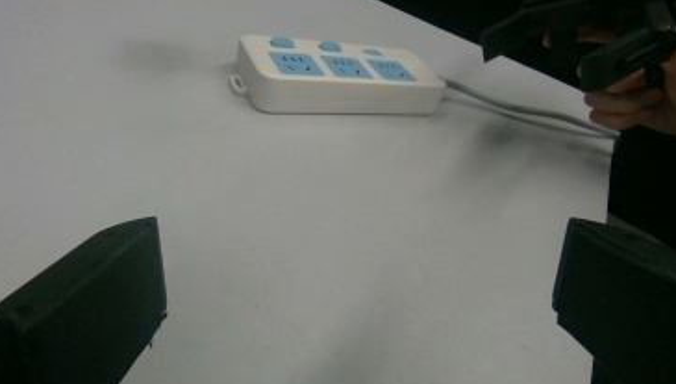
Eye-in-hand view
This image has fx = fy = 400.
Q: For the power strip at <338, 71> and the point at <413, 347>, which is farther from the camera?
A: the power strip at <338, 71>
Q: How far back from the lens is the point at <39, 182>?
A: 0.190 metres
Q: Work out which of the point at <547, 294> and the point at <310, 76> is closer to the camera.
A: the point at <547, 294>
Q: Ranking the point at <373, 75> and the point at <508, 269> by distance from the camera, which comes out farther?
A: the point at <373, 75>
